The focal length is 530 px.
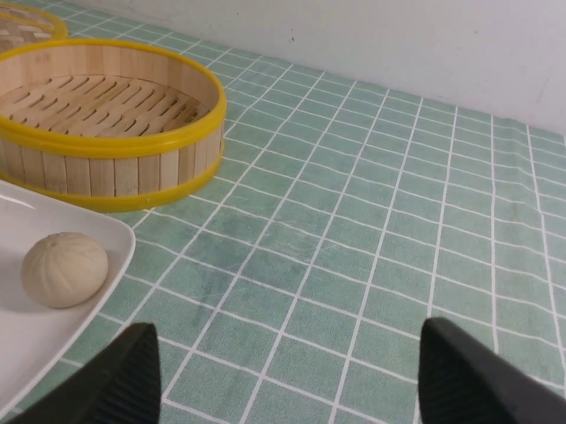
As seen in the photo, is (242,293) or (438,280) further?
(438,280)

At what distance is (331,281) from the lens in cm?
41.7

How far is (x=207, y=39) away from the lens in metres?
0.83

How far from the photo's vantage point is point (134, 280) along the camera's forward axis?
0.38 m

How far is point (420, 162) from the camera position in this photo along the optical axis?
60.4cm

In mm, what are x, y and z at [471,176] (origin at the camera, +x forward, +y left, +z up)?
(596, -207, 38)

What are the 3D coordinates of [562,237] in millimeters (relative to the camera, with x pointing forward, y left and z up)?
(521, -266, -25)

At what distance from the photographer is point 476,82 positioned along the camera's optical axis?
73.8 centimetres

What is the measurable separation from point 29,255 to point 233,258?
0.492 ft

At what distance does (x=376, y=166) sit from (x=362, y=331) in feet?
0.81

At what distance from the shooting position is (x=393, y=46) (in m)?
0.75

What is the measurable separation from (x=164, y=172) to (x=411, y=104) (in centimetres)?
42.2

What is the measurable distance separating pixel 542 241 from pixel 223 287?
1.019 ft

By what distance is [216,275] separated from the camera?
0.40 m

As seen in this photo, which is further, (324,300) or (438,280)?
(438,280)

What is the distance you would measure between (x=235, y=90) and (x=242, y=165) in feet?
0.61

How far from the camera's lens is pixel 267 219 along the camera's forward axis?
1.545 feet

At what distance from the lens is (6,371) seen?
302mm

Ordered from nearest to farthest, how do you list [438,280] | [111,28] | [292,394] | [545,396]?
[545,396]
[292,394]
[438,280]
[111,28]

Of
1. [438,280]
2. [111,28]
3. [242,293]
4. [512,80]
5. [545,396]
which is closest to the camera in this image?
[545,396]

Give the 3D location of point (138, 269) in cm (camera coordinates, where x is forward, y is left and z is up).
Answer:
(39.4, 10.8, -4.3)

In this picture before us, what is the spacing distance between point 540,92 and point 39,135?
0.62 metres

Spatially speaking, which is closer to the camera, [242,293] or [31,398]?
[31,398]
